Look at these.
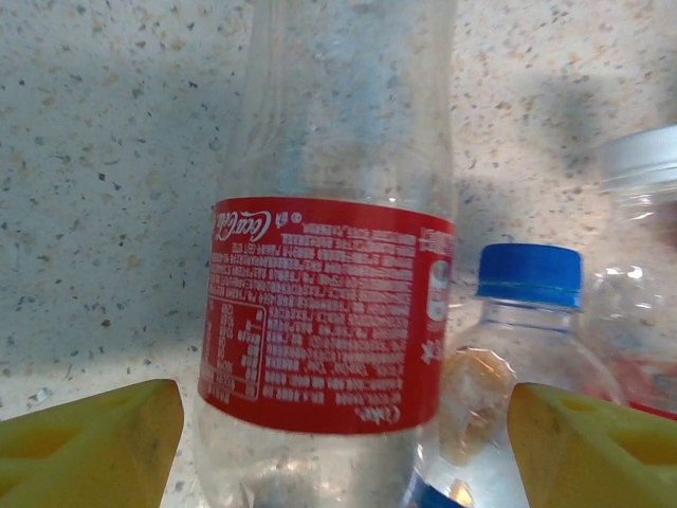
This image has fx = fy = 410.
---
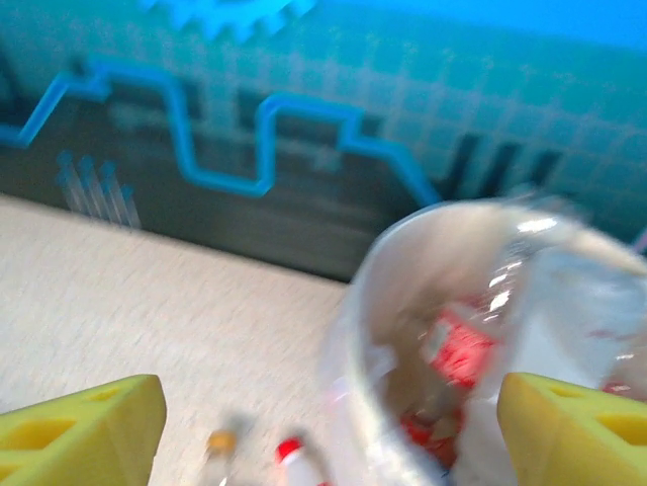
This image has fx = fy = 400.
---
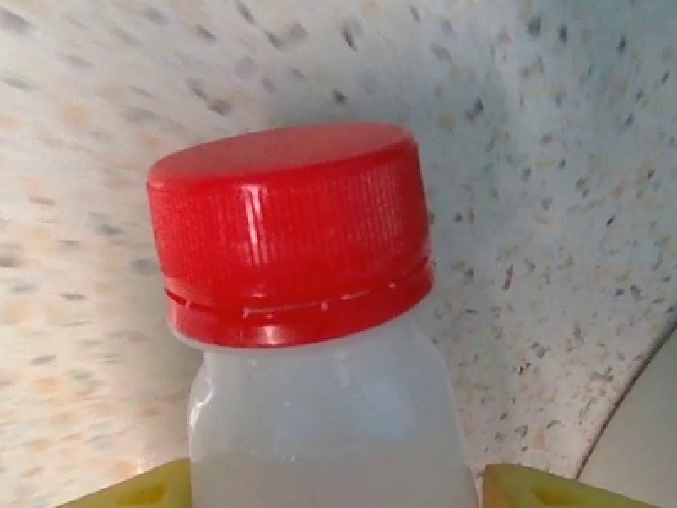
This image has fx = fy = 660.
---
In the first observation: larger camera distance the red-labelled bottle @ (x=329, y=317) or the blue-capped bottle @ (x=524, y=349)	the blue-capped bottle
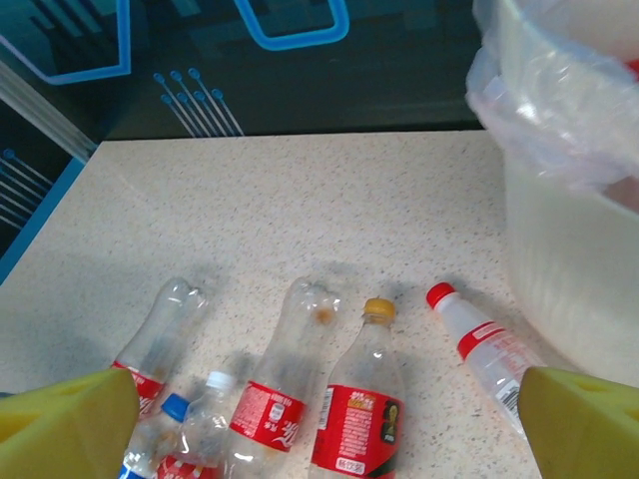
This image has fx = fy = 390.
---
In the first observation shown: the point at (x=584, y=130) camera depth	164 mm
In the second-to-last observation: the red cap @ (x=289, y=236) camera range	69 mm
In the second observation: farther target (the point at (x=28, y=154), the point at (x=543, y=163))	the point at (x=28, y=154)
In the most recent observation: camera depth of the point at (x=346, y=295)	446 mm
